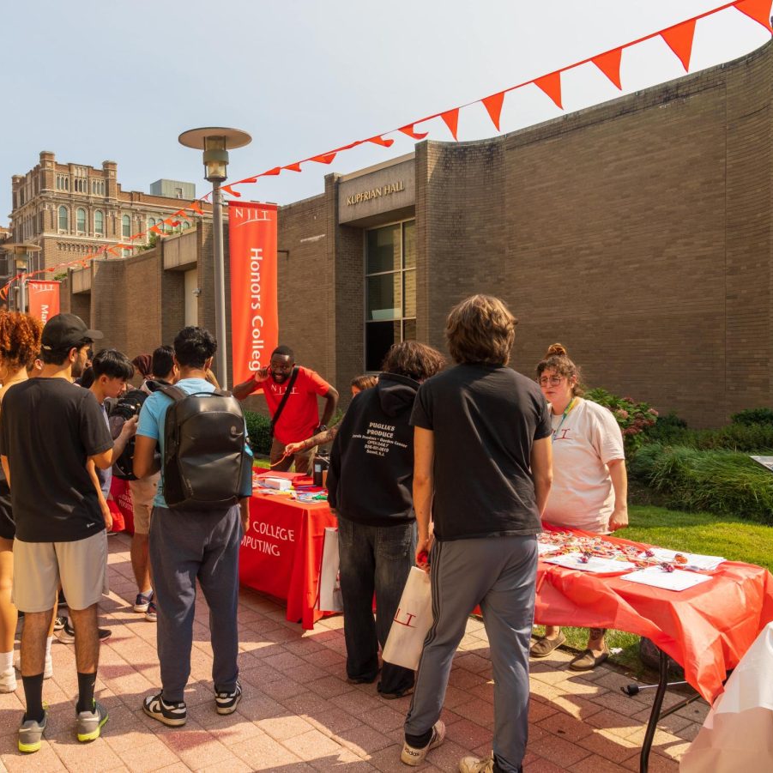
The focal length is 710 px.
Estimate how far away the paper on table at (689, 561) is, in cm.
352.3
